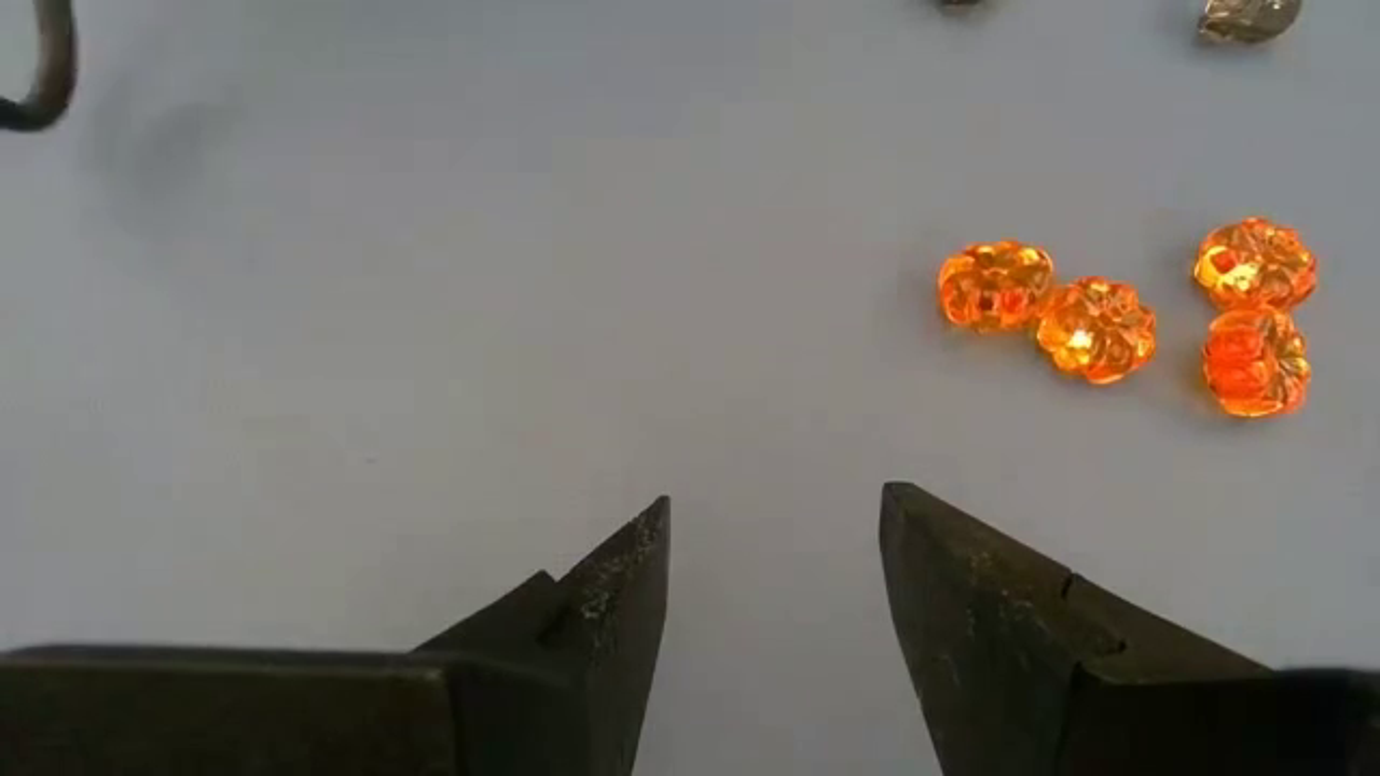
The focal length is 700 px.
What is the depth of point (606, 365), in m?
0.159
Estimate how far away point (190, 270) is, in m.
0.162
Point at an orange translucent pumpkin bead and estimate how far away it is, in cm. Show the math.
Position in the image: (995, 276)
Endpoints: (939, 286), (1049, 286)
Size in pixels = 1049 - 939 = 110 px
Real size ≈ 2.4 cm
Depth = focal length × real size / size in pixels = 700 × 2.4 / 110 = 15.3 cm
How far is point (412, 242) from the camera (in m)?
0.169
